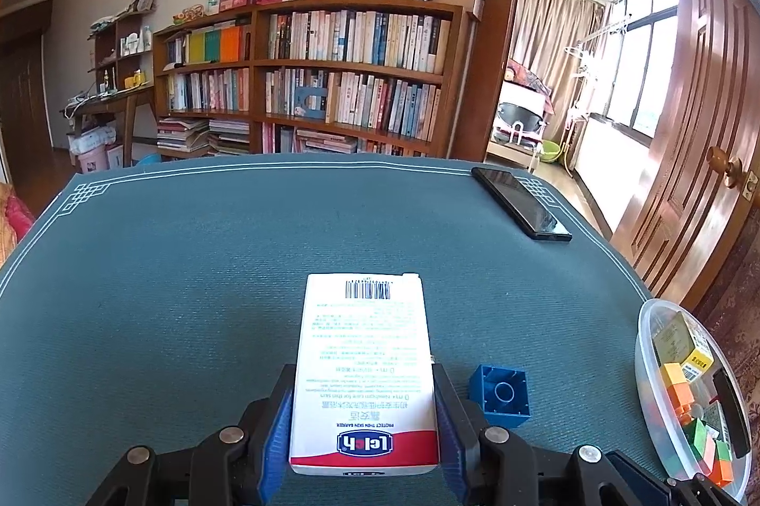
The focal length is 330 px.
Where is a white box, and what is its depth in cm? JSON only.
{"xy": [364, 417], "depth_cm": 9.5}
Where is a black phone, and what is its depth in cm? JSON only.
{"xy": [528, 212], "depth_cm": 35.8}
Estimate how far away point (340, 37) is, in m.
0.931
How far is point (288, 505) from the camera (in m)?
0.128
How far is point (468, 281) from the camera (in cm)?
25.8
